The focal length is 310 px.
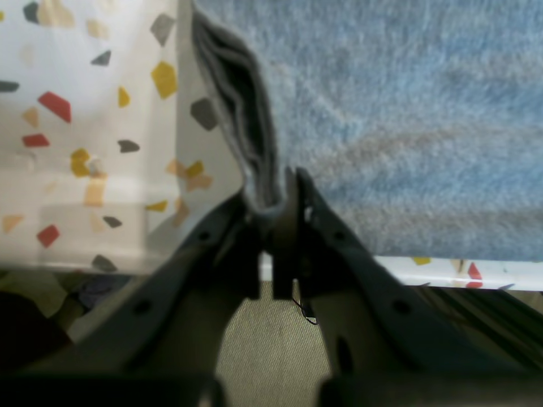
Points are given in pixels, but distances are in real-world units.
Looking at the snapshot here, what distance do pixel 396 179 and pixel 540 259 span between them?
103mm

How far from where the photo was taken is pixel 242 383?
1181mm

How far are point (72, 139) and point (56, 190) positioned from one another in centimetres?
2.5

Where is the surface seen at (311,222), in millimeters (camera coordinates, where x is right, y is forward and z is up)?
(12, 92, -6)

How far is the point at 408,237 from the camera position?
6.37 inches

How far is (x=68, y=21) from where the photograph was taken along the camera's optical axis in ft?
0.43

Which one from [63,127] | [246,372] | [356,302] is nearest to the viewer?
[356,302]

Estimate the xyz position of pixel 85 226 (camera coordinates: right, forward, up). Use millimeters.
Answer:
(-86, 143, -11)

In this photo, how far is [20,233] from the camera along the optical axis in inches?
5.38

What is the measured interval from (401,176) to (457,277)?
67mm

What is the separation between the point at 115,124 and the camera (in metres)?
0.14

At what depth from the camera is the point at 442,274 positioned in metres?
0.17

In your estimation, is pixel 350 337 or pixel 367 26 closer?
pixel 350 337

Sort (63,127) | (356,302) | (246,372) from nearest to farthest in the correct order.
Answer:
(356,302)
(63,127)
(246,372)

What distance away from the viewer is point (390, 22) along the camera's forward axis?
140 millimetres

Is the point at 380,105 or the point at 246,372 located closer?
the point at 380,105

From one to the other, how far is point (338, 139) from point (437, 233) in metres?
0.08

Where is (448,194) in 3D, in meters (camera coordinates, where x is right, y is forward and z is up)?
(0.092, 0.158, 0.005)

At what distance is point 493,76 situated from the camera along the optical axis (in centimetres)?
14.9

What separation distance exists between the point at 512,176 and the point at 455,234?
1.66 inches

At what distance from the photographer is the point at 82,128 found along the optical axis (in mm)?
140

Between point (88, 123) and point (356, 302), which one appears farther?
point (88, 123)

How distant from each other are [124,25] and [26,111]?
0.06m
